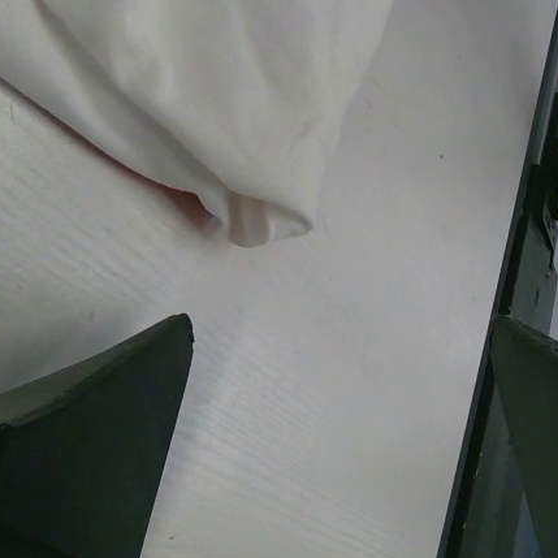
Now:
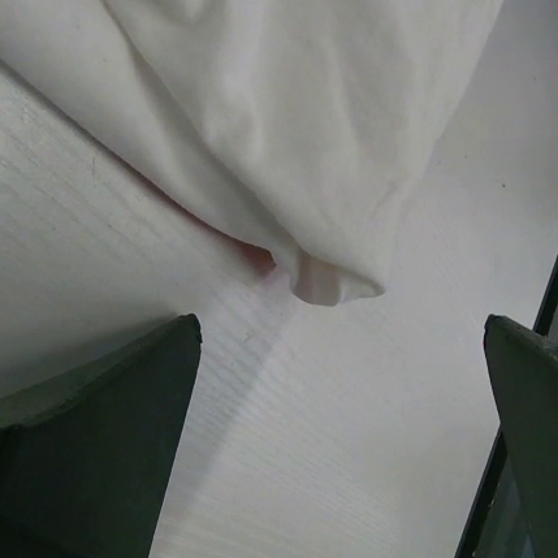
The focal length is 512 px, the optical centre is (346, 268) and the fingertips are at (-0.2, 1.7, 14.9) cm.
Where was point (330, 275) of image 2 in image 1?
[259, 214]
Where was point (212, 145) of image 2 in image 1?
[124, 86]
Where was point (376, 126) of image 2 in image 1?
[283, 70]
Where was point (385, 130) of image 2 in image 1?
[292, 73]
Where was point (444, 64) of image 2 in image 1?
[346, 17]
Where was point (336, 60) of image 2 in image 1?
[237, 11]
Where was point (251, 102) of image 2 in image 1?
[158, 47]
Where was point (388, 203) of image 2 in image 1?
[304, 141]
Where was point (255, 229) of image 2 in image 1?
[180, 173]
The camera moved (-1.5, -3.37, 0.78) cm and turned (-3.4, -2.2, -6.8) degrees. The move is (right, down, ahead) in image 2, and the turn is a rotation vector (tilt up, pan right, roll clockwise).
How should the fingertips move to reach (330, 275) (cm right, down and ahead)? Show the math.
Same point in image 1: (259, 214)
Lens distortion: small
Corrected for the turn = (259, 214) rotated by (3.4, 2.2, 6.8) degrees = (287, 175)
Shift in y = 175 - 275 = -100 px
Pixels from centre = 175 - 268 = -93 px
Depth = (focal length × move down - pixels from centre × move ahead) / shift = (512 × (-3.37) - (-93) × 0.78) / (-100) = (-1725.44 - (-72.54)) / (-100) = -1652.9 / (-100) = 16.5 cm
Right of the camera = (x - centre x) × depth / focal length = (330 - 346) × 16.5 / 512 = -0.5 cm
Down from the camera = (y - centre y) × depth / focal length = (275 - 268) × 16.5 / 512 = 0.2 cm
From the fingertips = (right, down, depth) - fingertips = (-0.5, 0.2, 16.5) - (-0.2, 1.7, 14.9) = (-0.3, -1.5, 1.6) cm
Would closing now pinch that exact spot? no
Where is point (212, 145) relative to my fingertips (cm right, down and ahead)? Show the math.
Same point in image 1: (124, 86)
Lens distortion: small
Corrected for the turn = (124, 86) rotated by (3.4, 2.2, 6.8) degrees = (167, 30)
Shift in y = 30 - 145 = -115 px
Pixels from centre = 30 - 268 = -238 px
Depth = (focal length × move down - pixels from centre × move ahead) / shift = (512 × (-3.37) - (-238) × 0.78) / (-115) = (-1725.44 - (-185.64)) / (-115) = -1539.8 / (-115) = 13.4 cm
Right of the camera = (x - centre x) × depth / focal length = (212 - 346) × 13.4 / 512 = -3.5 cm
Down from the camera = (y - centre y) × depth / focal length = (145 - 268) × 13.4 / 512 = -3.2 cm
From the fingertips = (right, down, depth) - fingertips = (-3.5, -3.2, 13.4) - (-0.2, 1.7, 14.9) = (-3.3, -4.9, -1.5) cm
Would closing now pinch that exact spot? no
